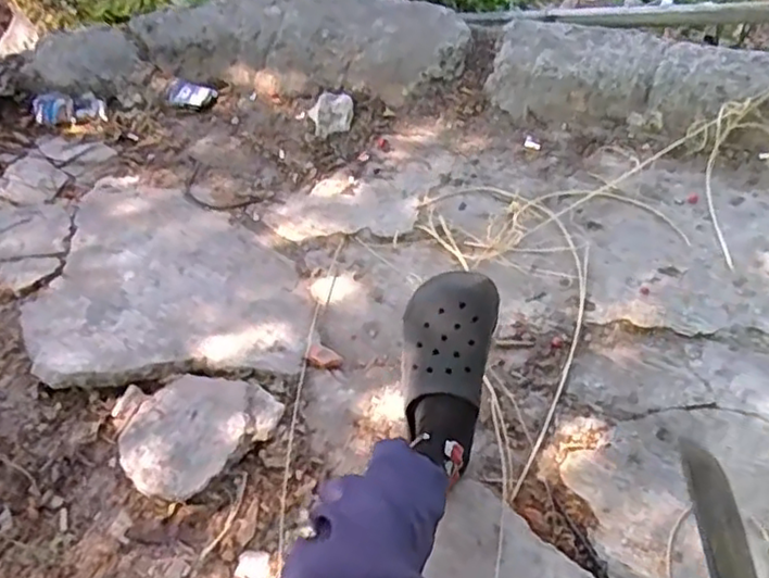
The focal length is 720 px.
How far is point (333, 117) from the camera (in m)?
1.536
